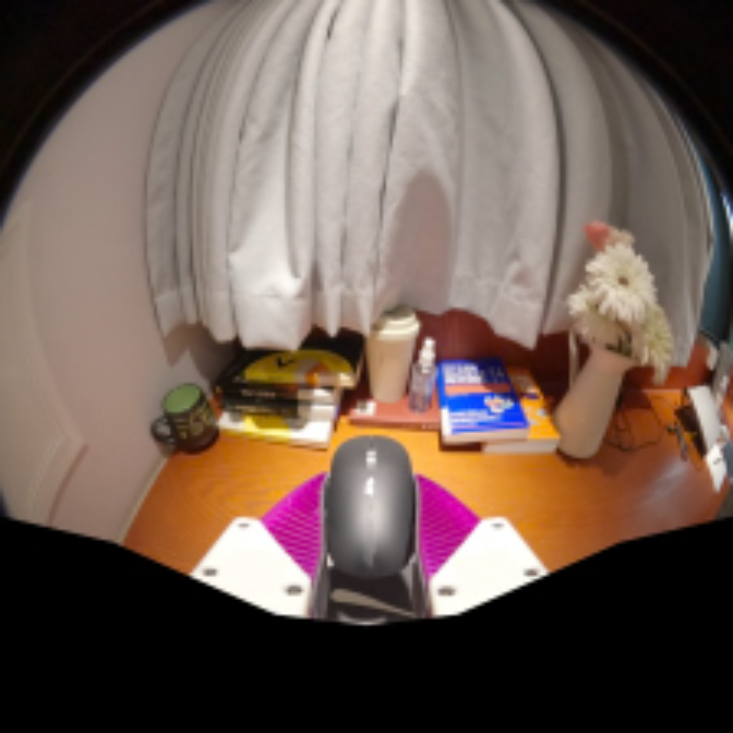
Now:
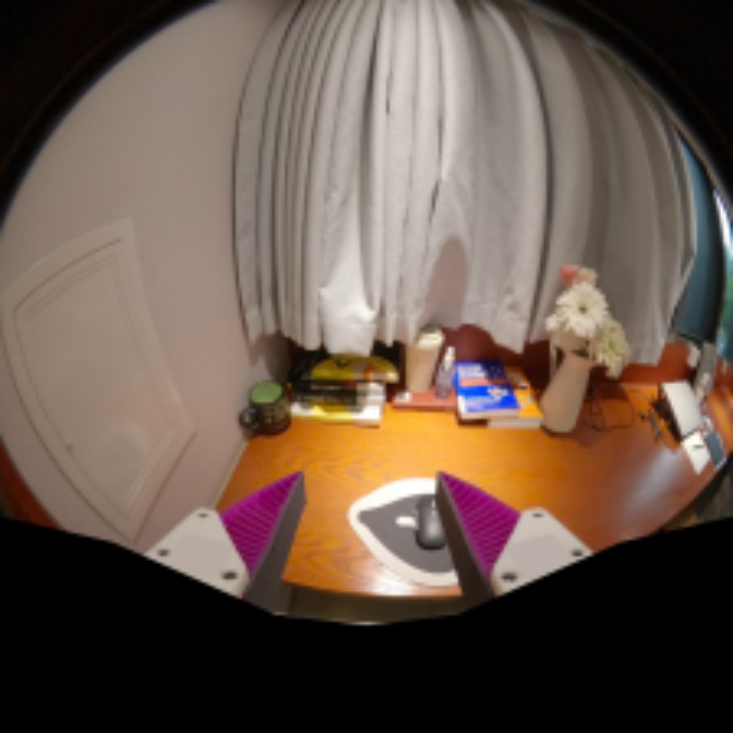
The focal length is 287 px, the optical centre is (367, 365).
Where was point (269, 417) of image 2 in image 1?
[184, 430]
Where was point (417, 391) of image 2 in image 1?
[384, 400]
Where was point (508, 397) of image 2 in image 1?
[513, 410]
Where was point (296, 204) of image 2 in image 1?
[208, 150]
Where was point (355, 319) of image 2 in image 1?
[272, 293]
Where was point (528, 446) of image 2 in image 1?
[539, 480]
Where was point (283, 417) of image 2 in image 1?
[202, 430]
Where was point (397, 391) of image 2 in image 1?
[357, 400]
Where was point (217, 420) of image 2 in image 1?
[118, 432]
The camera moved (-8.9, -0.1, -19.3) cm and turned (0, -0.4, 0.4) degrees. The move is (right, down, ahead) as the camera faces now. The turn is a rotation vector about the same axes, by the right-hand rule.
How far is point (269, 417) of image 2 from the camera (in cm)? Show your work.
Match in image 1: (184, 430)
Lens distortion: too large to triangulate
Depth: about 59.0 cm
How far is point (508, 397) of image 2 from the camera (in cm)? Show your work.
Match in image 1: (513, 410)
Lens distortion: too large to triangulate
Depth: about 63.3 cm
